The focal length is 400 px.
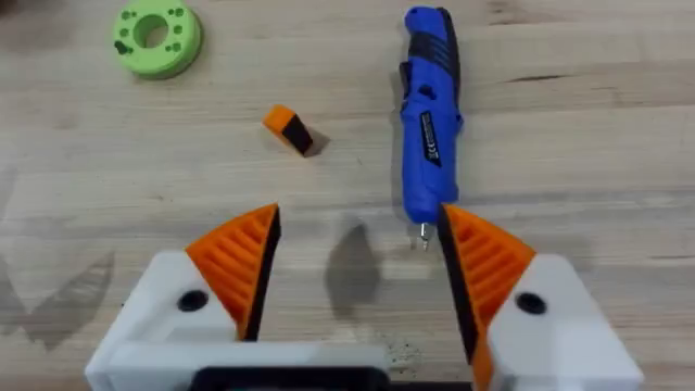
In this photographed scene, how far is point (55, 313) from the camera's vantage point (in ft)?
1.284

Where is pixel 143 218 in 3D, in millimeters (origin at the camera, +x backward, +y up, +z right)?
(-397, -29, -209)

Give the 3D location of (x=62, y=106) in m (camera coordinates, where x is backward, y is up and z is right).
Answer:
(-0.421, 0.088, -0.308)

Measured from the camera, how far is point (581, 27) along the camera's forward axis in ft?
1.277

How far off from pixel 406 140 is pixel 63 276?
14.32 inches

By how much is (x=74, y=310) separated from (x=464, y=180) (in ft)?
1.316

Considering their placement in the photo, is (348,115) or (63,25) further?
(63,25)

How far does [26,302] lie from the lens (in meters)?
0.395

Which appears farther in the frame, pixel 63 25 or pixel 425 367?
pixel 63 25

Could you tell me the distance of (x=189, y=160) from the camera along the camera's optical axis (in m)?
0.402

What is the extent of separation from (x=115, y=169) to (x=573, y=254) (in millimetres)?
453

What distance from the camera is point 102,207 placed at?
0.402m

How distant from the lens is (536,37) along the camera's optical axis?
39.1 cm

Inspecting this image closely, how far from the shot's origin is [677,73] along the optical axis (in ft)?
1.232

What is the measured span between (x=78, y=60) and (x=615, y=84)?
550mm

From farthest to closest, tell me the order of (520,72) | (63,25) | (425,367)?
(63,25)
(520,72)
(425,367)

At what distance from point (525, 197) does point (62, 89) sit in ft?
1.602

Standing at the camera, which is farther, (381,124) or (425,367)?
(381,124)

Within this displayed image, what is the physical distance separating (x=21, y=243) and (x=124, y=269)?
11.6 centimetres

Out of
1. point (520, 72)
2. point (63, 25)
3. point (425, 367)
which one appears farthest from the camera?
point (63, 25)

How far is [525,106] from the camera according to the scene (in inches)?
15.07

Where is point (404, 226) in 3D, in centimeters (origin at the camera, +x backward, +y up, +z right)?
(-37.6, -3.5, 5.0)

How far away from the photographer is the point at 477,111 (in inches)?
15.19
